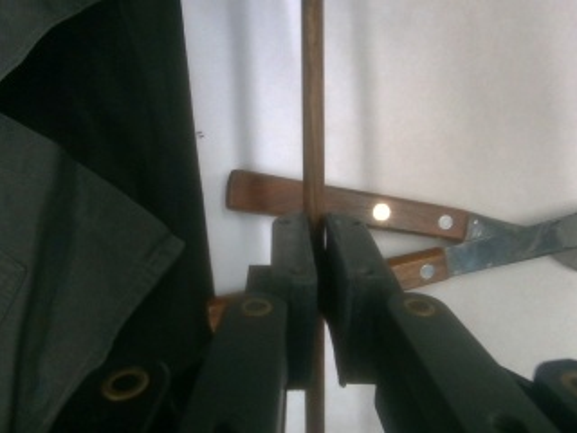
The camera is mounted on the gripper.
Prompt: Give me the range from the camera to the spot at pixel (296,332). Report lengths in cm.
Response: Estimated at 7.2 centimeters.

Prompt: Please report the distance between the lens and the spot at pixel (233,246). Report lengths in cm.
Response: 16.0 centimeters.

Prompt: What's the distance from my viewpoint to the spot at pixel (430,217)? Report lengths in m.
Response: 0.158 meters.

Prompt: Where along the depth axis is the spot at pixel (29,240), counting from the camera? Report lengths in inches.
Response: 7.7 inches, roughly.

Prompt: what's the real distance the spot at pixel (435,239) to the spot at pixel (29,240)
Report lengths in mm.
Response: 196 millimeters or so.

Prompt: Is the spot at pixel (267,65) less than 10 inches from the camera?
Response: Yes.

